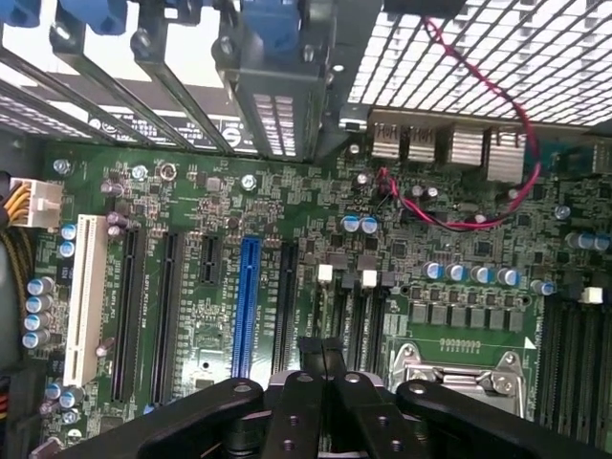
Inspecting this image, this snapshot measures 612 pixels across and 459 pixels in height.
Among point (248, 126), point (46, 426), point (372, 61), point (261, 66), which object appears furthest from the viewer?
point (46, 426)

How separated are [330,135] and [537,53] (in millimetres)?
102

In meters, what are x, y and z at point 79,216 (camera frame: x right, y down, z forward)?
(-0.112, -0.009, 0.186)

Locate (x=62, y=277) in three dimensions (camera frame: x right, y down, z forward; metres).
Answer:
(-0.128, 0.023, 0.196)

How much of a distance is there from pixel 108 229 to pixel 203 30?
13.3cm

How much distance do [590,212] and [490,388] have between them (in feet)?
0.366

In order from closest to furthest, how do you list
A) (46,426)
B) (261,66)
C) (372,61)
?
(261,66), (372,61), (46,426)

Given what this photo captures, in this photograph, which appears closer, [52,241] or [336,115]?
[336,115]

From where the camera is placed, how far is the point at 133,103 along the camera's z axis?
0.132 metres

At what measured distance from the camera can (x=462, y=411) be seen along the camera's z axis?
0.090m

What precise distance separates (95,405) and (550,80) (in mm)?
255

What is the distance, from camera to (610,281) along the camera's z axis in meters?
0.200

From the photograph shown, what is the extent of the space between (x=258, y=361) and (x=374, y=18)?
0.168m

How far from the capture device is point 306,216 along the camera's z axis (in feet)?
0.666

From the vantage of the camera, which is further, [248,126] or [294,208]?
[294,208]

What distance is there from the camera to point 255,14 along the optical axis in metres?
0.082

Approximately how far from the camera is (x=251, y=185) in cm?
20.1

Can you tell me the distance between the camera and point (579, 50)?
10.7 centimetres

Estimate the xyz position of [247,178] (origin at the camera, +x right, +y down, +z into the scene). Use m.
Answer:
(-0.031, -0.030, 0.201)

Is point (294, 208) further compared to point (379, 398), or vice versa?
point (294, 208)

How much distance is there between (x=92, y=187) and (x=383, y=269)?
16.3cm

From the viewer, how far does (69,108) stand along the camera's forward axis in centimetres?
14.5

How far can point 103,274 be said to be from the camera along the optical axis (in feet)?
0.648
